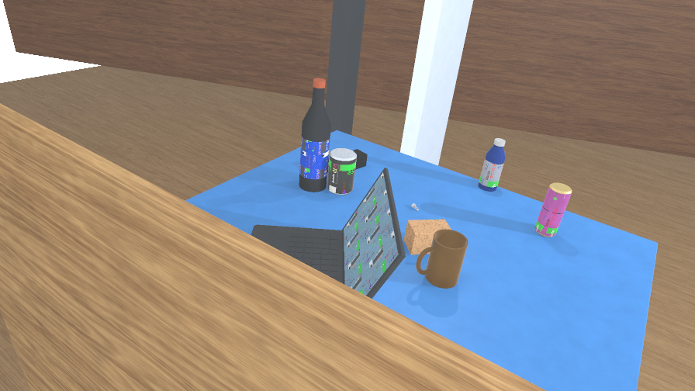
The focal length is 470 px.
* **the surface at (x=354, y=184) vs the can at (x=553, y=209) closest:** The can at (x=553, y=209)
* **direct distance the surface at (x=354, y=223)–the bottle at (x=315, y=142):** 275 mm
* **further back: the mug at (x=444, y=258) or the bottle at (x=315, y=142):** The bottle
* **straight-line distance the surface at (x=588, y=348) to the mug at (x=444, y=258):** 308 mm
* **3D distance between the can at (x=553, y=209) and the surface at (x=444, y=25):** 1769 mm
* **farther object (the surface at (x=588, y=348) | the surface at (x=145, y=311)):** The surface at (x=588, y=348)
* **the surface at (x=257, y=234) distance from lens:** 1067 mm
